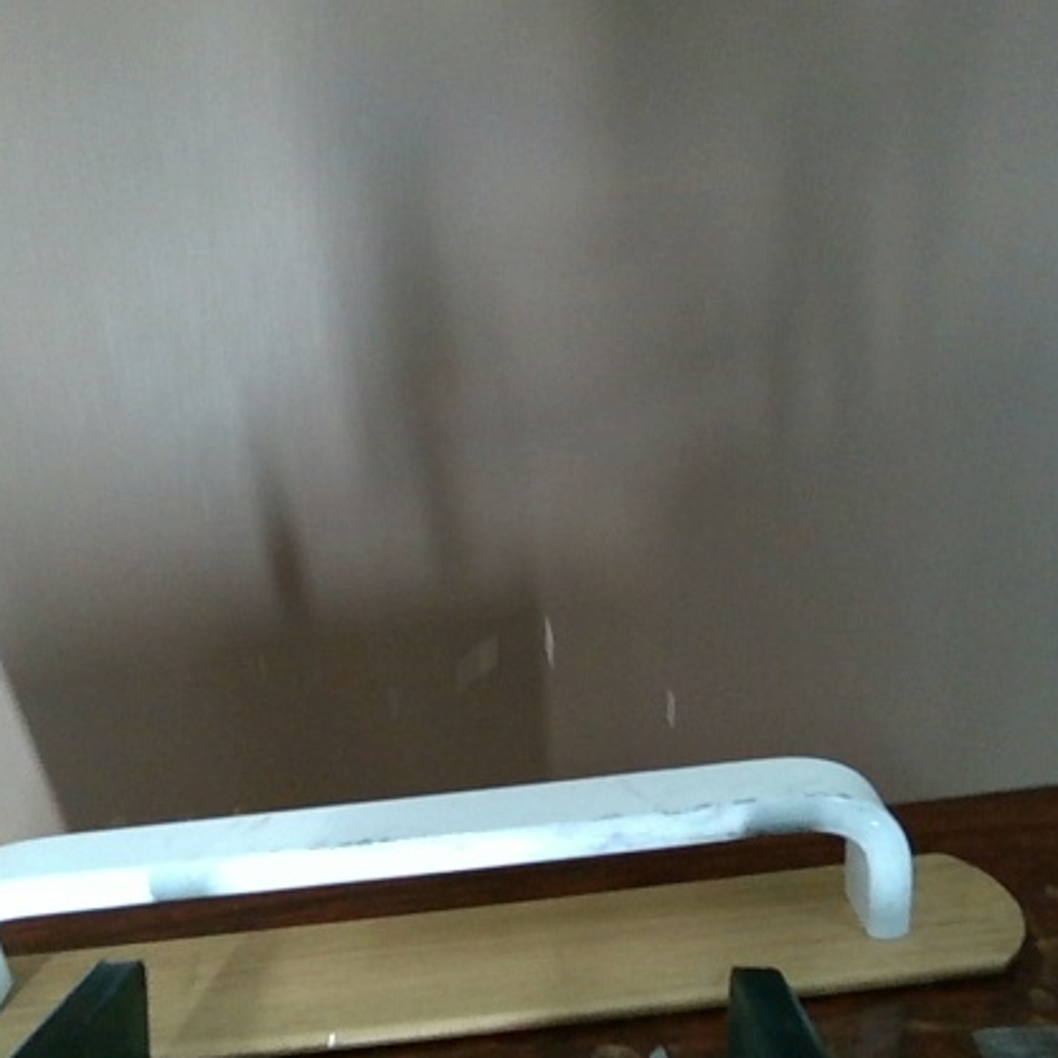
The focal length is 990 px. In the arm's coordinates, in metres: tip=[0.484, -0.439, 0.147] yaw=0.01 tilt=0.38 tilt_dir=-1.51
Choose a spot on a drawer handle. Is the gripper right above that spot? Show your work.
Drawer handle: at (414, 851)
Going straight down, the gripper lands at: (453, 594)
Error right in the picture ~ -0.004 m
Error up in the picture ~ 0.019 m (as if seen from straight overhead; perspective puts the point's pixel below the landing spot)
Picture right, in the arm's axes = (cos(yaw), sin(yaw)) = (cos(0.01), sin(0.01)) = (1.000, 0.010)
Picture up, in the arm's axes = (-sin(yaw), cos(yaw)) = (-0.010, 1.000)
Move = error right * picture right + error up * picture up = -0.004 * (1.000, 0.010) + 0.019 * (-0.010, 1.000) = (-0.004, 0.019) m
Goal = tip + move = (0.484, -0.439) + (-0.004, 0.019) = (0.480, -0.420) m
Length of the move = sqrt((-0.004)**2 + 0.019**2) = 0.019 m
Lined up (within 0.02 m)? 0.019 < 0.02, so yes
